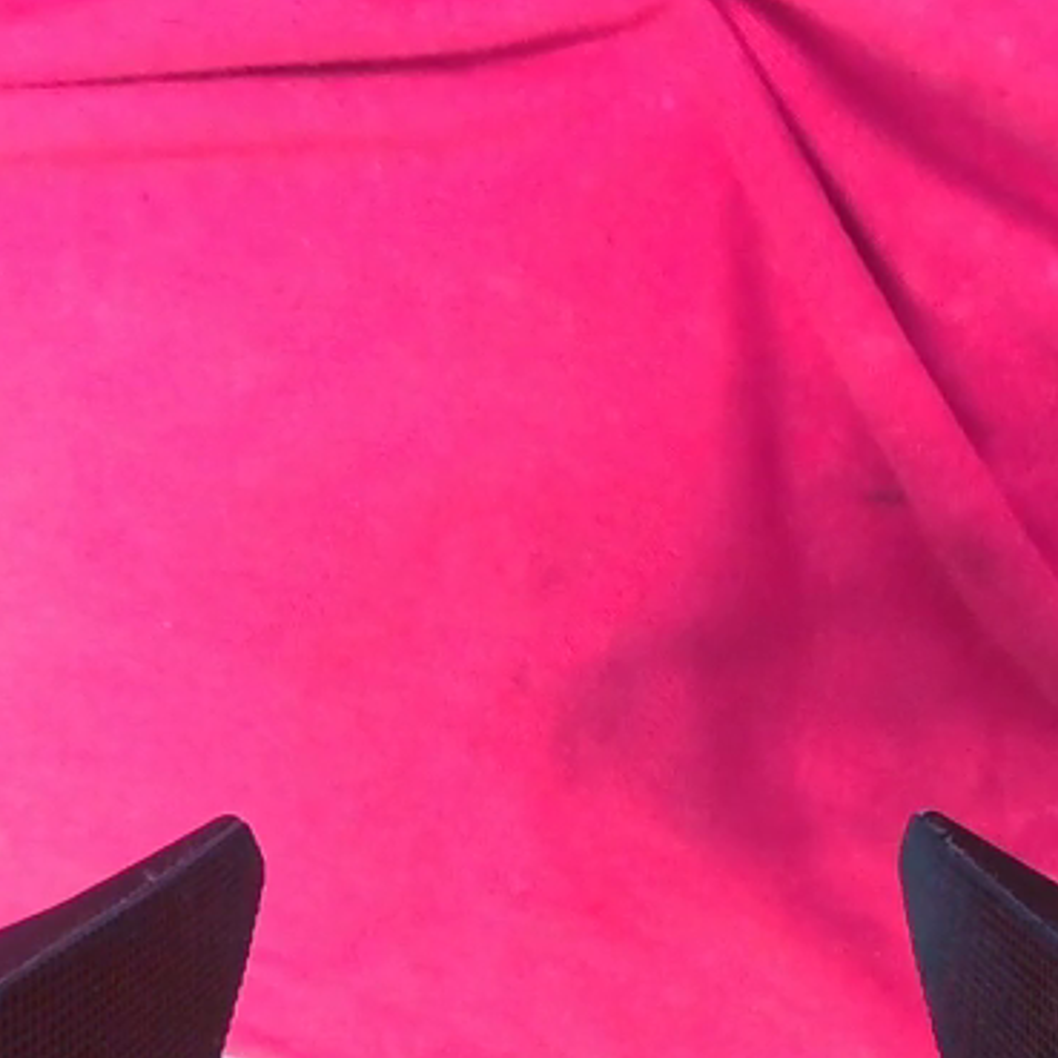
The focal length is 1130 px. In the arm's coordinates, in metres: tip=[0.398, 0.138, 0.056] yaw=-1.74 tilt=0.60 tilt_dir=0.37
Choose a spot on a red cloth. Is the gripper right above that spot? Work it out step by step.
Red cloth: pixel (569, 457)
Where the gripper would land: (659, 729)
Gap right in the image ≈ -0.015 m
Gap up in the image ≈ 0.044 m
Image right, in the arm's axes = (cos(yaw), sin(yaw)) = (cos(-1.74), sin(-1.74)) = (-0.168, -0.986)
Image up, in the arm's axes = (-sin(yaw), cos(yaw)) = (0.986, -0.168)
Move = gap right × image right + gap up × image up = -0.015 × (-0.168, -0.986) + 0.044 × (0.986, -0.168) = (0.046, 0.007) m
Target = tip + move = (0.398, 0.138) + (0.046, 0.007) = (0.444, 0.145) m
Length of the move = √(0.046² + 0.007²) = 0.047 m
Lined up (within 0.02 m)? 0.047 ≥ 0.02, so no
